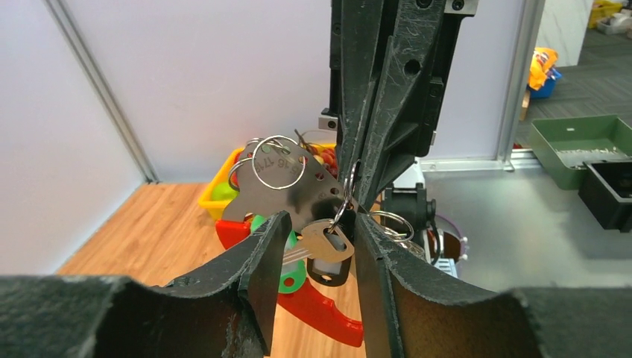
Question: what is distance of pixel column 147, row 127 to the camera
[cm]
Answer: 92.4 cm from the camera.

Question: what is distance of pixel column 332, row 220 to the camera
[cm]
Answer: 14.4 cm from the camera.

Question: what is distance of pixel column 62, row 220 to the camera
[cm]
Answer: 74.4 cm from the camera.

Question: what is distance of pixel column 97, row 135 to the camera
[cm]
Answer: 84.3 cm from the camera.

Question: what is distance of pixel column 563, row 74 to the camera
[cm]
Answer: 320.9 cm from the camera.

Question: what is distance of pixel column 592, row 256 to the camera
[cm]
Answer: 54.3 cm from the camera.

